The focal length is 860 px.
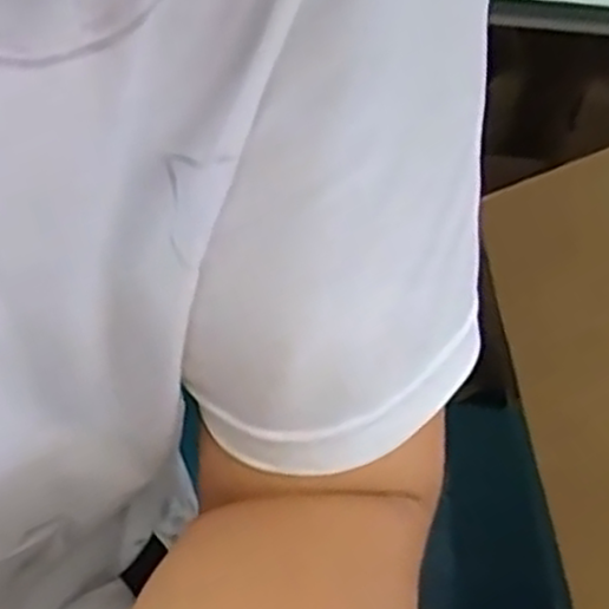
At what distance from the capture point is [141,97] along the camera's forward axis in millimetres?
202

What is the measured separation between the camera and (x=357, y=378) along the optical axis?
26.0 centimetres

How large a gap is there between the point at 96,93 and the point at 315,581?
0.516ft

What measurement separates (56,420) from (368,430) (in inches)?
4.01

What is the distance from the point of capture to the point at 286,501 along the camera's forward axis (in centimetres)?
27.5

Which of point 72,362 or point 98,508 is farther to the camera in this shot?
point 98,508

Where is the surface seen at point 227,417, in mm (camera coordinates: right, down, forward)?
(-25, 36, 275)

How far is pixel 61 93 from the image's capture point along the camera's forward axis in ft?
0.653

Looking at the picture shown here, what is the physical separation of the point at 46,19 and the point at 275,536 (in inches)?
6.42

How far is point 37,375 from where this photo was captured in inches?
10.17

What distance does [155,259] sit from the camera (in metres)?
0.233

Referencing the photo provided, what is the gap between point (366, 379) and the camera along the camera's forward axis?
26.2 cm

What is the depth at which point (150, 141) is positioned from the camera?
8.30 inches

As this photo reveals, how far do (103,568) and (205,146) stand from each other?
23.6 centimetres

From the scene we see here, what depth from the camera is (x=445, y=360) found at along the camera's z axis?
0.948 ft

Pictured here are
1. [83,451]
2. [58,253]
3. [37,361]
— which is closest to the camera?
[58,253]

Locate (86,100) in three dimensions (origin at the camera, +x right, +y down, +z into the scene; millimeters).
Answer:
(-52, -48, 201)

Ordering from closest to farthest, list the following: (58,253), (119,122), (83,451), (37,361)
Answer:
(119,122) < (58,253) < (37,361) < (83,451)

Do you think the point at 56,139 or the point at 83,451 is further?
the point at 83,451

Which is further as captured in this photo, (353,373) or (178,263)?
(353,373)

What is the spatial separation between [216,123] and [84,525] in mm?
182

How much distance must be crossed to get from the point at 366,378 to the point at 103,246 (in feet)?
0.292

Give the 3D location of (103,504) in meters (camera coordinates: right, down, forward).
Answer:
(-0.076, 0.075, 0.316)
